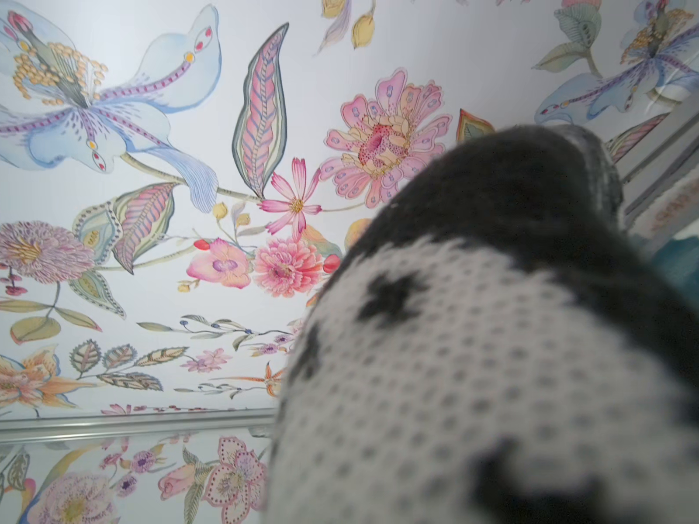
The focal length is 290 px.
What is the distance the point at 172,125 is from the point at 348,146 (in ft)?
0.565

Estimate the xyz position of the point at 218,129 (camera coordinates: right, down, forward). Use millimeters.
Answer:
(-128, -121, 280)

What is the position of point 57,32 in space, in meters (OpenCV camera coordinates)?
(-0.217, -0.159, 0.210)

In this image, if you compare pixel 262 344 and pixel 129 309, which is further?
pixel 262 344

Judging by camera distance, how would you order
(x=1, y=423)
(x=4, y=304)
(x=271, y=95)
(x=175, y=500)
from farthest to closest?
(x=1, y=423)
(x=4, y=304)
(x=271, y=95)
(x=175, y=500)

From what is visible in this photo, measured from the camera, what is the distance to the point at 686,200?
25.5 cm

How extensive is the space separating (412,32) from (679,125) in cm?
33.4

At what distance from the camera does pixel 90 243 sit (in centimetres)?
34.2

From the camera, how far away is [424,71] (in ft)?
0.915

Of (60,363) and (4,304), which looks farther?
(60,363)

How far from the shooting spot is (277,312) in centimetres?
50.7

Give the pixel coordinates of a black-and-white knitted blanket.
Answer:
[482,362]

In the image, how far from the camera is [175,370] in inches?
22.52

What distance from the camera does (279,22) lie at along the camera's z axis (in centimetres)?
23.2

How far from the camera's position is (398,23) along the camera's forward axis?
24.7 cm

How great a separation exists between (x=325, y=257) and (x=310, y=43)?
0.831 ft

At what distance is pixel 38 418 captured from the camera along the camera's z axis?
58.6 cm

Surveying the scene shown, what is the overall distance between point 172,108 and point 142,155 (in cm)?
5.9
